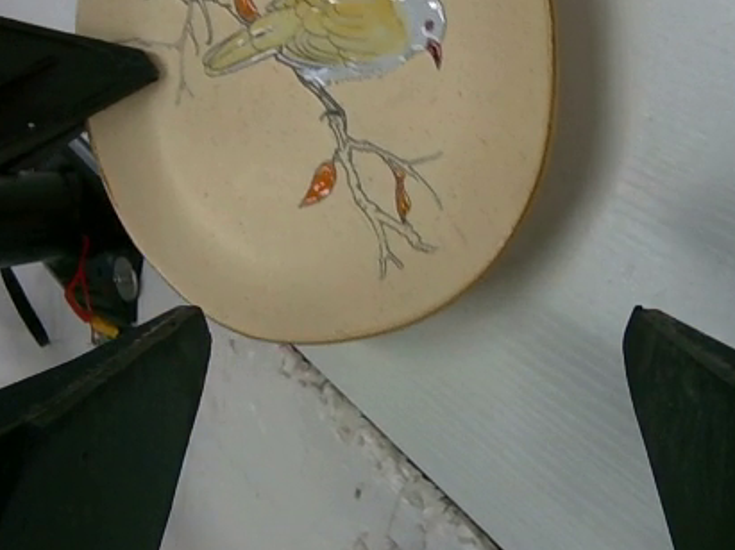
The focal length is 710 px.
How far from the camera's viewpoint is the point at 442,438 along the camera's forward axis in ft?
0.91

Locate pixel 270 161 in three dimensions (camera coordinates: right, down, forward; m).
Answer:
(-0.036, -0.043, 0.267)

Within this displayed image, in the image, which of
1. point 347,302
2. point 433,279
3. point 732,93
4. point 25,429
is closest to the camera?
point 25,429

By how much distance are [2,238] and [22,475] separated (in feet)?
1.32

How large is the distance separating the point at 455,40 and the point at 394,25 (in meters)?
0.02

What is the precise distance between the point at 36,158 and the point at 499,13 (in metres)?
0.20

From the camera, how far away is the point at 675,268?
0.636 feet

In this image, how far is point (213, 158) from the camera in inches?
11.01

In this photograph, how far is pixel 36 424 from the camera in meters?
0.09

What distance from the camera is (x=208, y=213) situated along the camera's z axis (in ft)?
0.93

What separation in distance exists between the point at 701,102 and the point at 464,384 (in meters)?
0.13

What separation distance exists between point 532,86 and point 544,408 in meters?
0.11

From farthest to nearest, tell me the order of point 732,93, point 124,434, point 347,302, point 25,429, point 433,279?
point 347,302 > point 433,279 > point 732,93 > point 124,434 > point 25,429

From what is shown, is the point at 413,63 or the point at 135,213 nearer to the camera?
the point at 413,63

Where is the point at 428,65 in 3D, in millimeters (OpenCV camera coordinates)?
(20, -68, 224)

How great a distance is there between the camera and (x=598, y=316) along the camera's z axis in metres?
0.22

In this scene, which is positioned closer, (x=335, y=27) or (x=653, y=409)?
(x=653, y=409)

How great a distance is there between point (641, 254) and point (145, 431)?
0.475ft

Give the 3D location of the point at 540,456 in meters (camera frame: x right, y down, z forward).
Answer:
(0.059, 0.062, 0.242)

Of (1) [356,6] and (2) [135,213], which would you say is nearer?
(1) [356,6]

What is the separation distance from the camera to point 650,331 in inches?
5.06

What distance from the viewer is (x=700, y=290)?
190 mm

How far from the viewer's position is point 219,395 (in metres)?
0.40
